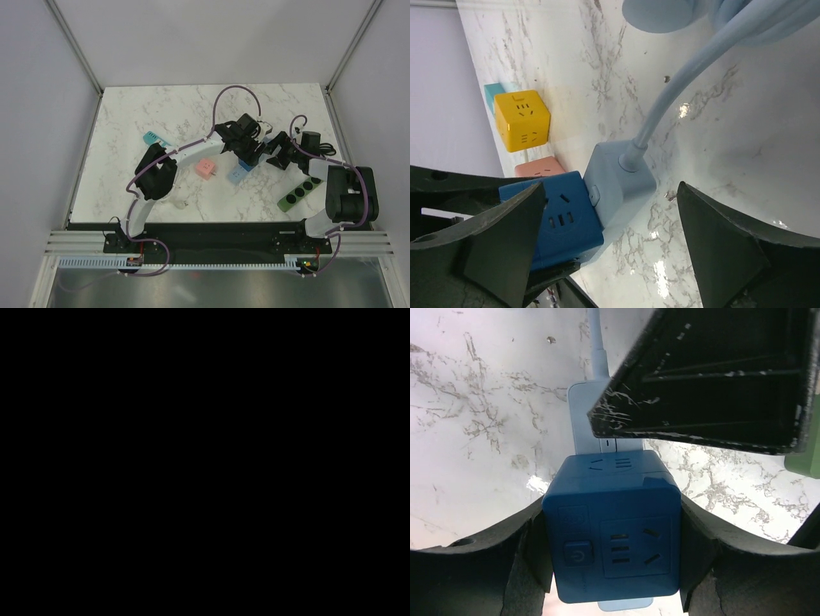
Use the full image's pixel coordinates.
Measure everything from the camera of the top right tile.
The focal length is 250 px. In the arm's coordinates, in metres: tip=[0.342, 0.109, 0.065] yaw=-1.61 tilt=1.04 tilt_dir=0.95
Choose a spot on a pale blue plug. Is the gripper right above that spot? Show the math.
Pale blue plug: pixel (618, 183)
Spot straight below the gripper: (617, 187)
Offset right in the picture ≈ 0.001 m
Offset up in the picture ≈ 0.003 m
Picture right, in the arm's axes = (cos(yaw), sin(yaw)) = (cos(-1.61), sin(-1.61)) = (-0.039, -0.999)
Picture up, in the arm's axes = (-sin(yaw), cos(yaw)) = (0.999, -0.039)
Move = offset right × picture right + offset up × picture up = 0.001 × (-0.039, -0.999) + 0.003 × (0.999, -0.039) = (0.003, -0.001) m
Goal = tip + move = (0.342, 0.109) + (0.003, -0.001) = (0.345, 0.108) m
Distance to move = √(0.003² + (-0.001)²) = 0.003 m
Lined up (within 0.02 m)? 0.003 < 0.02, so yes
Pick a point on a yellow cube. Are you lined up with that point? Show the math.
Yellow cube: pixel (523, 128)
Spot straight below the gripper: (617, 187)
Offset right in the picture ≈ -0.225 m
Offset up in the picture ≈ -0.015 m (measured in the arm's xy plane; from this camera angle, the point appears above the landing spot)
Picture right, in the arm's axes = (cos(yaw), sin(yaw)) = (cos(-1.61), sin(-1.61)) = (-0.039, -0.999)
Picture up, in the arm's axes = (-sin(yaw), cos(yaw)) = (0.999, -0.039)
Move = offset right × picture right + offset up × picture up = -0.225 × (-0.039, -0.999) + (-0.015) × (0.999, -0.039) = (-0.006, 0.225) m
Goal = tip + move = (0.342, 0.109) + (-0.006, 0.225) = (0.336, 0.334) m
Distance to move = √((-0.006)² + 0.225²) = 0.225 m
Lined up (within 0.02 m)? 0.225 ≥ 0.02, so no
